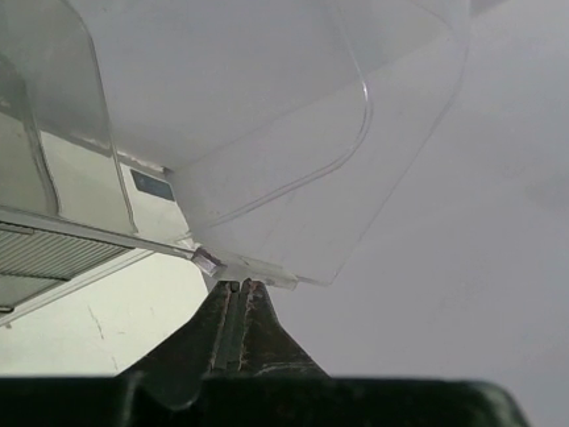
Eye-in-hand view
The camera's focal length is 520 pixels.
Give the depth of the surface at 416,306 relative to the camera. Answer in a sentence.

Measured from the camera, the surface at 416,306 is 72.3 cm away.

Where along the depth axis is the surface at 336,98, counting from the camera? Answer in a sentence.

The surface at 336,98 lies at roughly 77.4 cm from the camera.

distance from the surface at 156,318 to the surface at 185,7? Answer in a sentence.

The distance of the surface at 156,318 from the surface at 185,7 is about 34.3 cm.

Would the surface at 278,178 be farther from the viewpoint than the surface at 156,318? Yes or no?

Yes

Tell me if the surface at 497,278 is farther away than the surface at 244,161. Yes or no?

No

